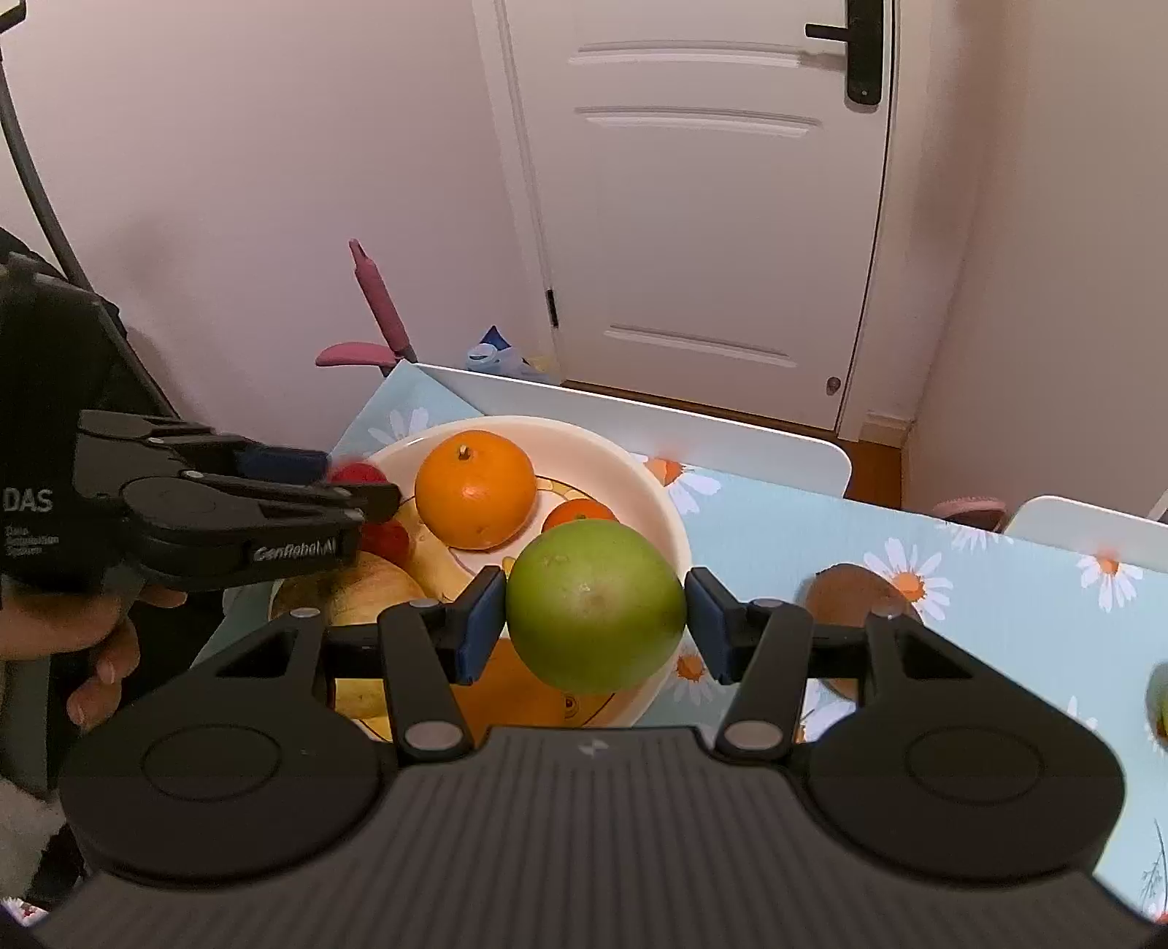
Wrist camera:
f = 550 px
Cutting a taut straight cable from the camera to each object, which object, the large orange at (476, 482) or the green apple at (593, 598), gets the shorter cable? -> The green apple.
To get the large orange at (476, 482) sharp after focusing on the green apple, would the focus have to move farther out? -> Yes.
